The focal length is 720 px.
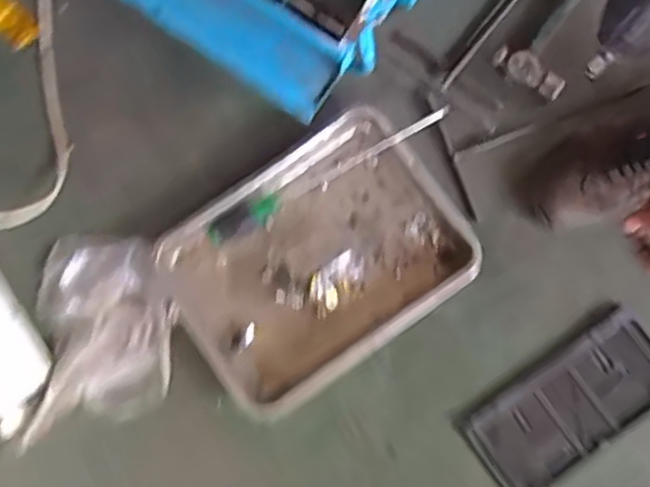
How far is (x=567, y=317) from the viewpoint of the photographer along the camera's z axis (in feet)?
3.209

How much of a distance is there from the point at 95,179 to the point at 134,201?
61 mm

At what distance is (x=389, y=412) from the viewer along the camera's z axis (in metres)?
0.988

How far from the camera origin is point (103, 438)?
95.7cm

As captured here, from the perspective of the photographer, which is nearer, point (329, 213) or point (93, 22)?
point (329, 213)

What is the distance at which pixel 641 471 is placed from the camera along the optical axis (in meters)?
0.939

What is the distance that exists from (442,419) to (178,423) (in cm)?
35.8

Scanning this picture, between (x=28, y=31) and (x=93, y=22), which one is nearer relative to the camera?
(x=28, y=31)

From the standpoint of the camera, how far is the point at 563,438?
0.948m

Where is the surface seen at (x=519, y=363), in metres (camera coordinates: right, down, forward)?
(0.265, 0.164, 0.977)

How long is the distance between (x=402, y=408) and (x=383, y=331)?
0.405 ft

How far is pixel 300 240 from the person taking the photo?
1006 mm

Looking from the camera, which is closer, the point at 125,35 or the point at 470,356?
the point at 470,356

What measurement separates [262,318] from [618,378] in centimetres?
48.6

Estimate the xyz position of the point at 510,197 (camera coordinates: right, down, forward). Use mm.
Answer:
(261, -65, 1006)

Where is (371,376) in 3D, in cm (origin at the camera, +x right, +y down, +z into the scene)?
(6.5, 18.5, 99.6)

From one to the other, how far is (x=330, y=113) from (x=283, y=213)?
0.528 ft

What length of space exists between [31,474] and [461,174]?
2.296 feet

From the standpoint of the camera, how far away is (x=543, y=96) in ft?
3.385

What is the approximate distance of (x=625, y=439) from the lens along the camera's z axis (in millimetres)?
943

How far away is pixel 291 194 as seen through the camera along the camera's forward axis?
1.001 m

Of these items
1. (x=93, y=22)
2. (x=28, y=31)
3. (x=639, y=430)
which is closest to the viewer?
(x=639, y=430)

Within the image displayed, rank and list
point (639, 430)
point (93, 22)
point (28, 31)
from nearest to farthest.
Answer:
point (639, 430) → point (28, 31) → point (93, 22)
